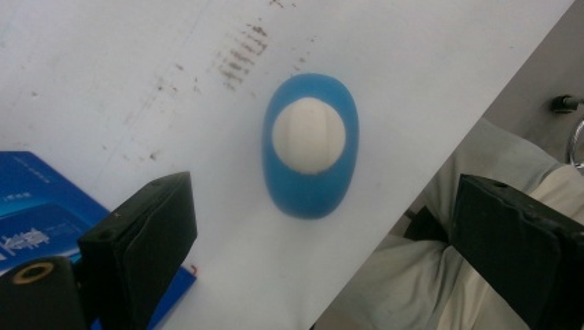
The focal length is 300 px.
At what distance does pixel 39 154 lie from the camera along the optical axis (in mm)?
343

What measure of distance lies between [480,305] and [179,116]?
1.511 feet

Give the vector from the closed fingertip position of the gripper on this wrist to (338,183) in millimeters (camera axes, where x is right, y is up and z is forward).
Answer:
(14, -2, 42)

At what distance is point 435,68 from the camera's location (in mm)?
305

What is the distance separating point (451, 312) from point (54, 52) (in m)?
0.599

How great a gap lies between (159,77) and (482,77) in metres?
0.341

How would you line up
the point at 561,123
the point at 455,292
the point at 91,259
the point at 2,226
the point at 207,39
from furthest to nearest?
the point at 561,123, the point at 455,292, the point at 207,39, the point at 2,226, the point at 91,259

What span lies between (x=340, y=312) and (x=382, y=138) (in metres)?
0.298

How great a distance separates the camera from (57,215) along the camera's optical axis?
28.5 cm

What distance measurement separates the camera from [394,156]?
31.6 centimetres

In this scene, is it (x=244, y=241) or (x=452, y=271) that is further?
(x=452, y=271)

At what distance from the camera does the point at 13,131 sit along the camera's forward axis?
343 millimetres

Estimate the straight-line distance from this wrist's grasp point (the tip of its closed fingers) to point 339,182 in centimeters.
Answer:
4.4

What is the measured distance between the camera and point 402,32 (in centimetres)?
30.5

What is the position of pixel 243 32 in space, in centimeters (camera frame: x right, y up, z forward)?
(-5.2, 14.1, 31.5)

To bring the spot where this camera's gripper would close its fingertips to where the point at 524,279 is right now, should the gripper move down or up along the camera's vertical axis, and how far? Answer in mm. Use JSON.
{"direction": "down", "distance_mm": 19}

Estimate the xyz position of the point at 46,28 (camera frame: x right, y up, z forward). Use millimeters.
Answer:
(-274, 153, 330)

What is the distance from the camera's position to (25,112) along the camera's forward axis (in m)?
0.340

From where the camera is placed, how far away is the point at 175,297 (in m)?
0.296

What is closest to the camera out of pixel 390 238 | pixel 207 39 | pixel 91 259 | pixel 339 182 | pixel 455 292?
pixel 91 259

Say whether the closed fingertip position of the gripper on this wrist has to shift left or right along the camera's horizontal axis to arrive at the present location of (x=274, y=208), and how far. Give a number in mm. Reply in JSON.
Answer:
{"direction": "left", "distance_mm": 29}

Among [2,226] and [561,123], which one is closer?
[2,226]

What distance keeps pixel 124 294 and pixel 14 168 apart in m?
0.346

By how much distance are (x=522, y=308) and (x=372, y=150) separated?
0.253 metres

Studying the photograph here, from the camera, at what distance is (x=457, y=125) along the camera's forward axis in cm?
30.9

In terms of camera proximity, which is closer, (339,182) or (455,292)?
(339,182)

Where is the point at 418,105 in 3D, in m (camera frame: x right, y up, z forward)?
(0.130, 0.063, 0.310)
